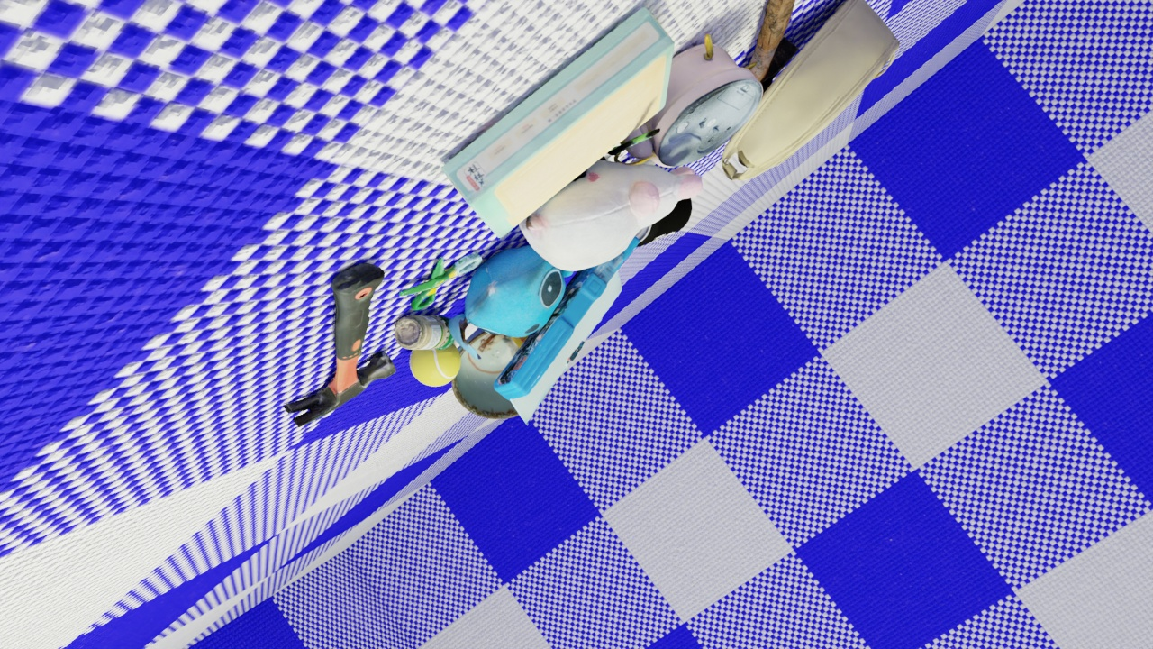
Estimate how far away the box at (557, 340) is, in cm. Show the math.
Opposite edges: (637, 237), (510, 402)
Real size across the line of sight ≈ 26.6 cm
Size in the image = √((637 - 510)² + (402 - 237)²) = 208 px
Focal length ≈ 830 px
Depth = focal length × real size / size in the image = 830 × 26.6 / 208 = 106.1 cm
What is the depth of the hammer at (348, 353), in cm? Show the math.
Opposite edges: (364, 262), (302, 425)
Real size across the line of sight ≈ 17.3 cm
Size in the image = √((364 - 302)² + (425 - 262)²) = 174 px
Depth = focal length × real size / size in the image = 830 × 17.3 / 174 = 82.5 cm
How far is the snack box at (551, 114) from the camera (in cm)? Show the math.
Opposite edges: (468, 205), (672, 41)
Real size across the line of sight ≈ 21.3 cm
Size in the image = √((672 - 468)² + (205 - 41)²) = 262 px
Depth = focal length × real size / size in the image = 830 × 21.3 / 262 = 67.5 cm
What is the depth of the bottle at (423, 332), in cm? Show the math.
Opposite edges: (393, 332), (449, 331)
Real size across the line of sight ≈ 6.5 cm
Size in the image = √((449 - 393)² + (332 - 331)²) = 56 px
Depth = focal length × real size / size in the image = 830 × 6.5 / 56 = 96.3 cm
